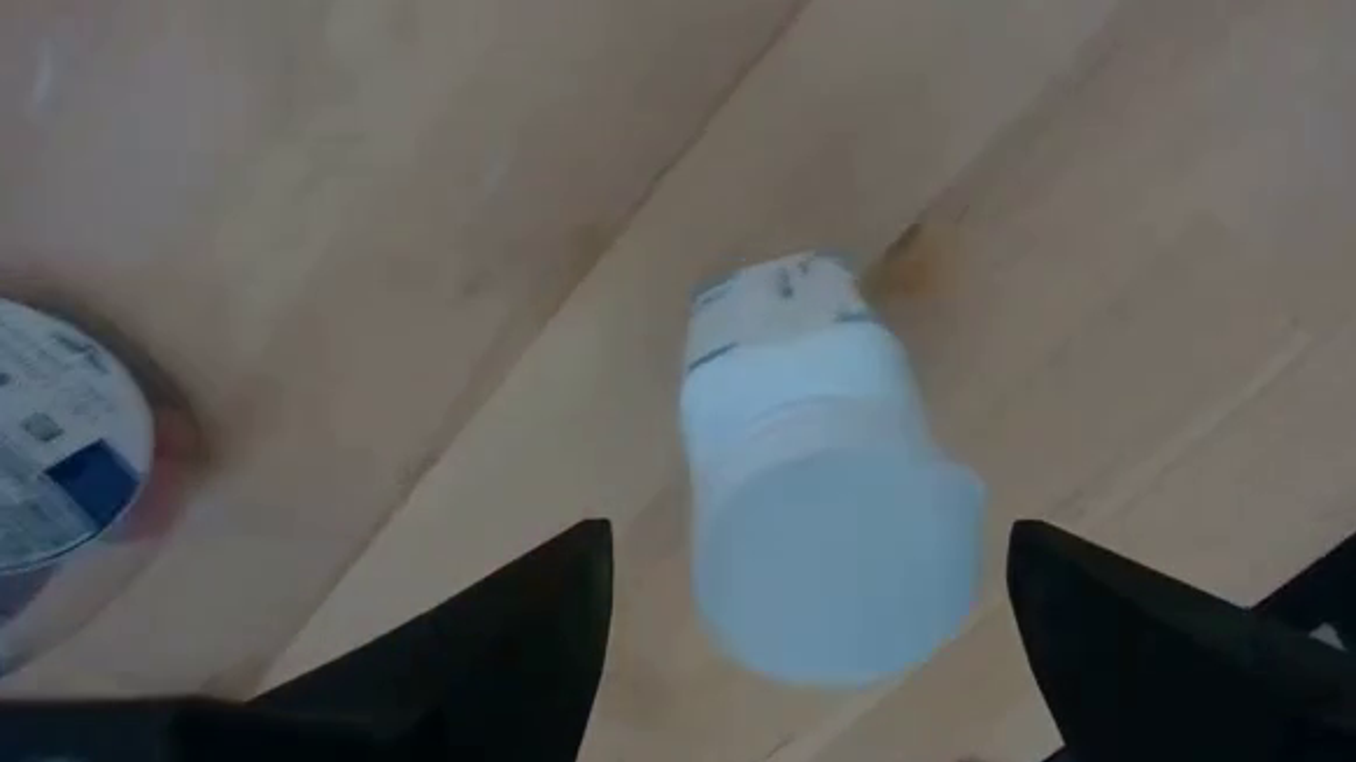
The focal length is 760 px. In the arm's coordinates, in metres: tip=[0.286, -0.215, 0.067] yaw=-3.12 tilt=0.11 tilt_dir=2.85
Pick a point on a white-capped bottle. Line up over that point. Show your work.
White-capped bottle: pixel (821, 525)
Going straight down, the gripper lands at: (820, 558)
Offset right in the picture ≈ -0.001 m
Offset up in the picture ≈ 0.009 m
Picture right, in the arm's axes = (cos(yaw), sin(yaw)) = (cos(-3.12), sin(-3.12)) = (-1.000, -0.022)
Picture up, in the arm's axes = (-sin(yaw), cos(yaw)) = (0.022, -1.000)
Move = offset right * picture right + offset up * picture up = -0.001 * (-1.000, -0.022) + 0.009 * (0.022, -1.000) = (0.001, -0.009) m
Goal = tip + move = (0.286, -0.215) + (0.001, -0.009) = (0.287, -0.224) m
Length of the move = sqrt(0.001^2 + (-0.009)^2) = 0.009 m
Lined up before moving (within 0.02 m)? 0.009 < 0.02, so yes
